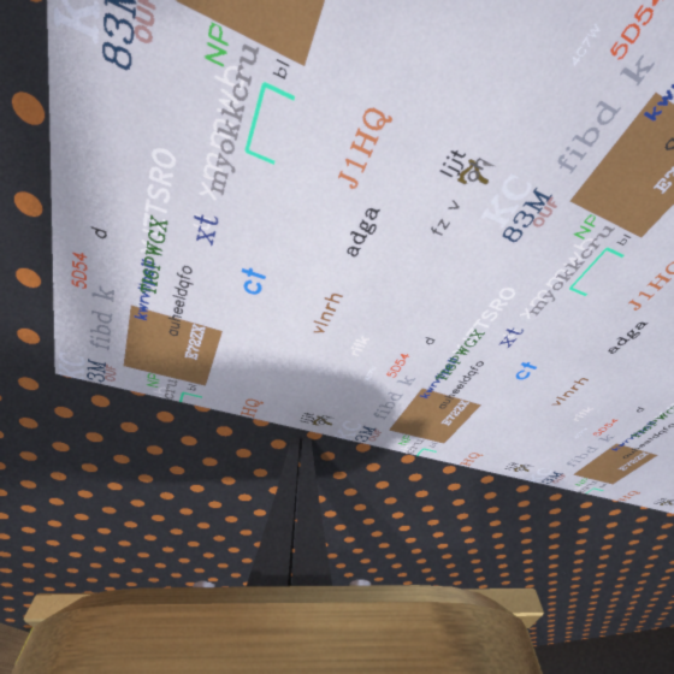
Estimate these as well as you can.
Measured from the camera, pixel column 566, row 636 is thirty-three centimetres away.
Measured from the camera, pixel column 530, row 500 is eighteen centimetres away.
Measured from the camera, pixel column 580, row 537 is twenty-one centimetres away.
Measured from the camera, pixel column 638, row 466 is sixteen centimetres away.
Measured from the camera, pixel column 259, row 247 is nine centimetres away.
